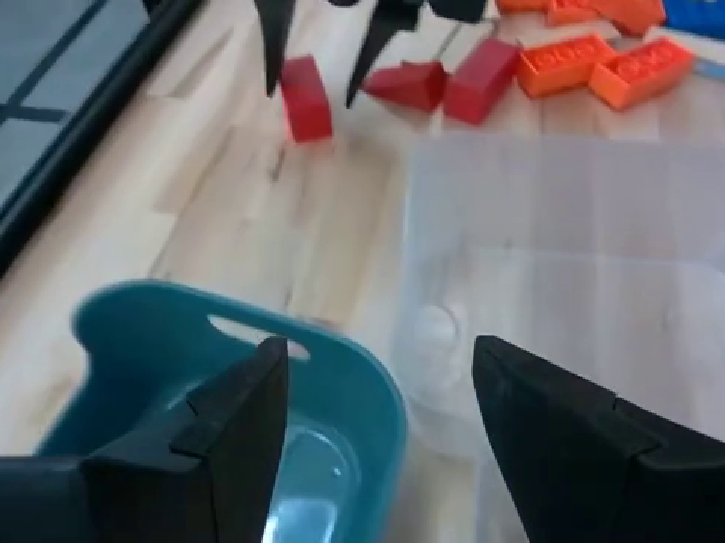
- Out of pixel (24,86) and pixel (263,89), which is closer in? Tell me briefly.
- Pixel (263,89) is closest.
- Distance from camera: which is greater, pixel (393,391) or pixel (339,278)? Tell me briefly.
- Probably pixel (339,278).
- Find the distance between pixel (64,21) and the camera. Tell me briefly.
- Pixel (64,21) sits about 82.4 in away.
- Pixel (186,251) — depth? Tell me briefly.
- Its depth is about 12.1 in.
